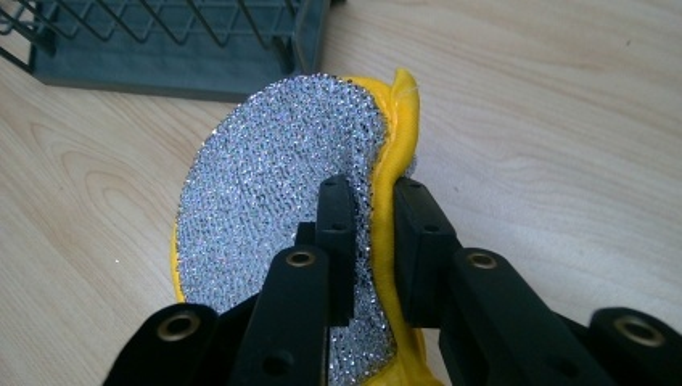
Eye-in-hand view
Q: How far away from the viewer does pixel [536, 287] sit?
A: 0.166 metres
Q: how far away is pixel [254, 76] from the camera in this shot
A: 0.219 metres
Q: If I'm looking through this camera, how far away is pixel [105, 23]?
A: 0.255 metres
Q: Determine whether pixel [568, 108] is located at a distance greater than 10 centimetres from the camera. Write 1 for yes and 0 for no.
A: 1
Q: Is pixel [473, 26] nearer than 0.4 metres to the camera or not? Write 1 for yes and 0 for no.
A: 1
